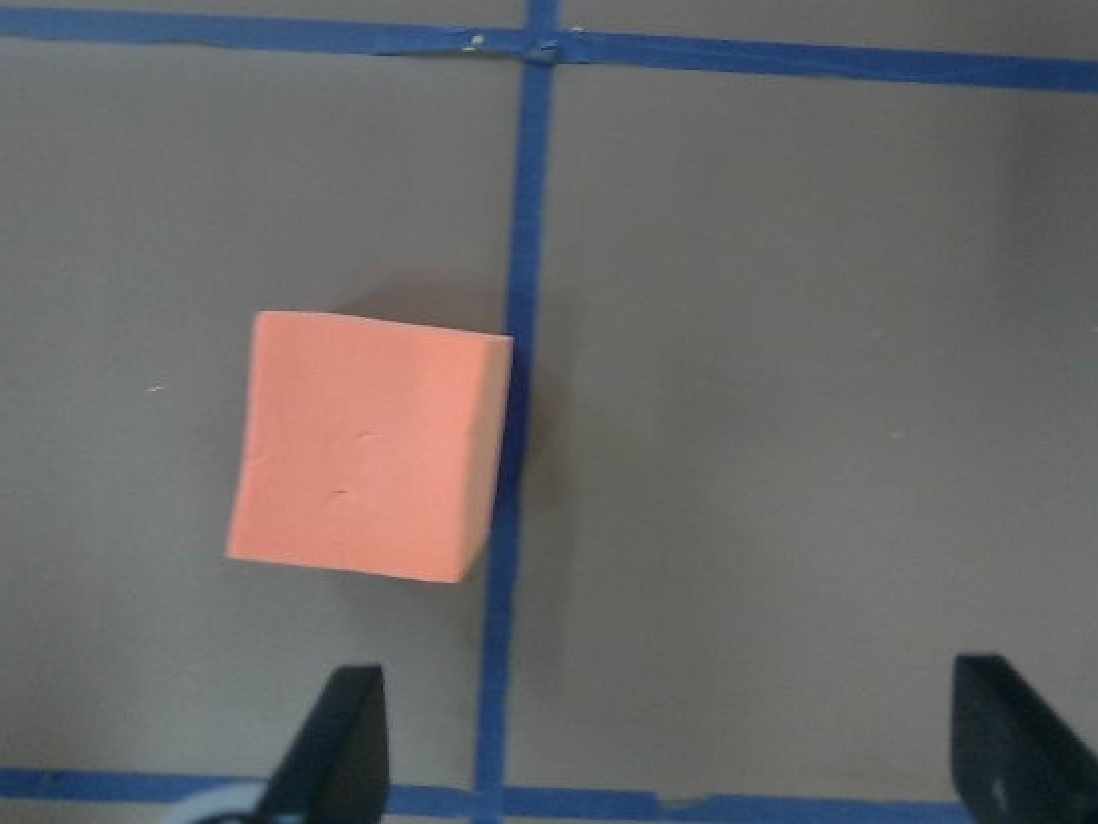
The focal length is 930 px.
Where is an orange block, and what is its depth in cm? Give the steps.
Location: (377, 418)
Edges: (246, 431), (497, 461)
Size in pixels = √((497 - 246)² + (461 - 431)²) = 253 px
Real size ≈ 6.6 cm
Depth = focal length × real size / size in pixels = 930 × 6.6 / 253 = 24.3 cm
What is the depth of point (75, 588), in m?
0.293
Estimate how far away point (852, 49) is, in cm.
28.9
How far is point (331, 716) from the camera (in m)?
0.128
